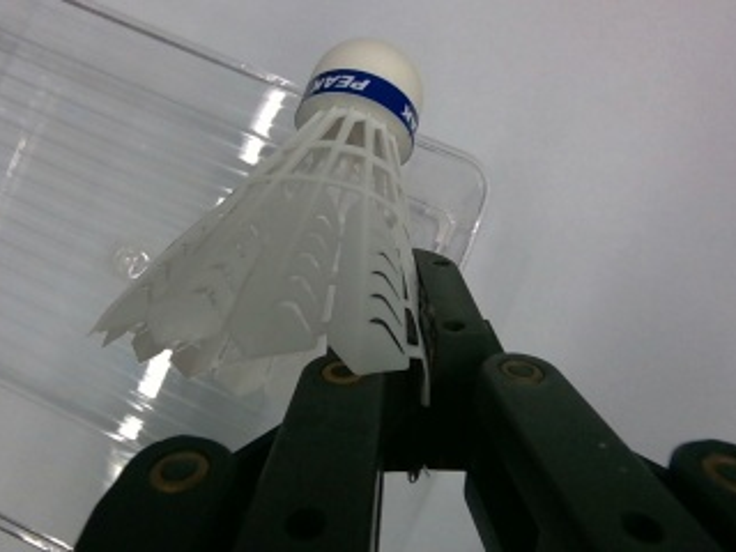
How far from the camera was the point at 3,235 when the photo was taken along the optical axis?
0.754 feet

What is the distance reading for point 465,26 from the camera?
0.230 metres

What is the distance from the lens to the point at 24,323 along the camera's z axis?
0.227 meters

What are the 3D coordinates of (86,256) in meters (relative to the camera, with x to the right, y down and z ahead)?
(-0.131, -0.009, 0.228)

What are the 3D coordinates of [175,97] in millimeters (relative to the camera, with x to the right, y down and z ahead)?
(-90, -84, 231)

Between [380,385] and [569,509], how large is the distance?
1.21 inches

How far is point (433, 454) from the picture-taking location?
0.080 metres

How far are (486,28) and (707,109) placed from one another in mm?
105

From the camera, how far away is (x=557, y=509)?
51mm

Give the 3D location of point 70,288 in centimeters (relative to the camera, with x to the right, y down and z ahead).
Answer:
(-13.9, 0.6, 22.8)

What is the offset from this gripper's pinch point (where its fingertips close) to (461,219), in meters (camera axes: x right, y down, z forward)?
(0.035, -0.033, 0.111)

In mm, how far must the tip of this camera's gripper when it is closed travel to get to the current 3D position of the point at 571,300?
136

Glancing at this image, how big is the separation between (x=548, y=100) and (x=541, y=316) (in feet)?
0.321

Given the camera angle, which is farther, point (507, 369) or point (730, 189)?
point (730, 189)

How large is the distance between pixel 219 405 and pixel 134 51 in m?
0.171

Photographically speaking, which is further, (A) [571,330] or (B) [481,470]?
(A) [571,330]

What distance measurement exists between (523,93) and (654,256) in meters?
0.093

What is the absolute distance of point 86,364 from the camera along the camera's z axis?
0.740 feet

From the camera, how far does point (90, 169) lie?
0.756 ft

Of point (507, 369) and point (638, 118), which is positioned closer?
point (507, 369)

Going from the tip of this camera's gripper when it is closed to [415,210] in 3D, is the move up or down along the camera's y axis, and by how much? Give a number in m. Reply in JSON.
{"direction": "up", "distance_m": 0.037}

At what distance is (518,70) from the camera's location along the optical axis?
0.228 metres

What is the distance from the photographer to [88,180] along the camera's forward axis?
23.0 cm

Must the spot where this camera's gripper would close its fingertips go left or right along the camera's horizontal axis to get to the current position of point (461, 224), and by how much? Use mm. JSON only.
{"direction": "right", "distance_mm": 35}

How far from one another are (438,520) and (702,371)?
132 millimetres
